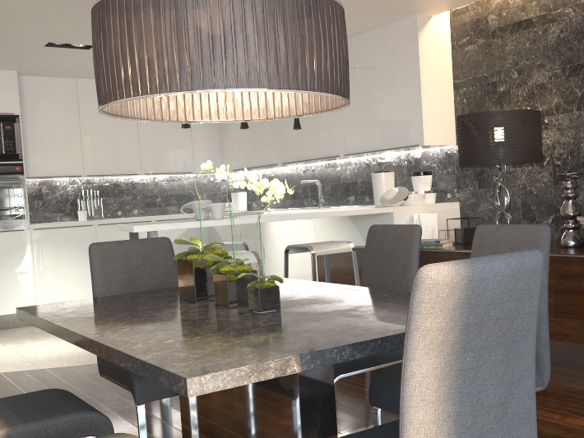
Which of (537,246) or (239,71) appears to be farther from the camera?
(537,246)

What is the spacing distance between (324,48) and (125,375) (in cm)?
152

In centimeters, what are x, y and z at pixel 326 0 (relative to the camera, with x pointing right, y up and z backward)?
(11, 66, -220)

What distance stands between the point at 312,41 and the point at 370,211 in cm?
332

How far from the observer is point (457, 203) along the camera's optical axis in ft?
19.2

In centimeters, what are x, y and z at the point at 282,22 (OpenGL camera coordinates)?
(-2, 55, -208)

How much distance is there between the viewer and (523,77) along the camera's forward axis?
5183 millimetres

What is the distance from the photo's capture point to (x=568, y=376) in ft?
13.0

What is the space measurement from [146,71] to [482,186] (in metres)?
4.02

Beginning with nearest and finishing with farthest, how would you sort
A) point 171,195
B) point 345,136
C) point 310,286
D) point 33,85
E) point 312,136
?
point 310,286 → point 345,136 → point 312,136 → point 33,85 → point 171,195

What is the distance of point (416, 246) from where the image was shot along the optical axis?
9.99ft

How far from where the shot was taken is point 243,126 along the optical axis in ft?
18.2

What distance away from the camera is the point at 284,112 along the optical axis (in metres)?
2.67

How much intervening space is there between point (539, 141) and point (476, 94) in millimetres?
942

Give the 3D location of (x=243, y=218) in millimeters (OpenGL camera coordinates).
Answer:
(-310, 5, -4865)

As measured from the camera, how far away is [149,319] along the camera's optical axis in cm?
231

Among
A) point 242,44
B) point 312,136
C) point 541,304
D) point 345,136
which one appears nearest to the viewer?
point 242,44

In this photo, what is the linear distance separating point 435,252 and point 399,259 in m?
2.08

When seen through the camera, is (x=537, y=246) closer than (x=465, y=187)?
Yes

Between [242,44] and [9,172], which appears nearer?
[242,44]

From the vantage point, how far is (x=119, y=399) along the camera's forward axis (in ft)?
14.3

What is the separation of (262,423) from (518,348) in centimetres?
96

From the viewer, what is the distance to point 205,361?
1629mm
